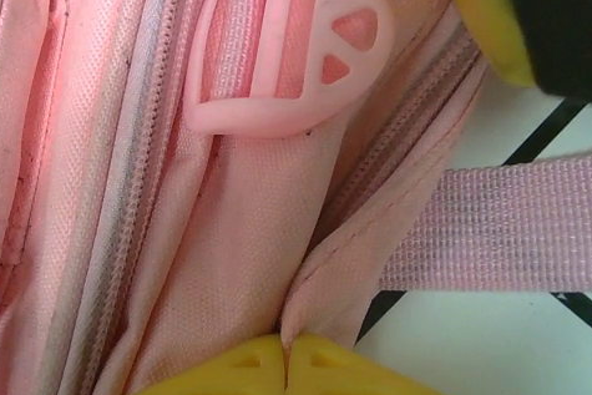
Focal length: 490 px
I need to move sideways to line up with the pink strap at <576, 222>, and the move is six centimetres to the right.
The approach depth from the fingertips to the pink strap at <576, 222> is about one centimetre.
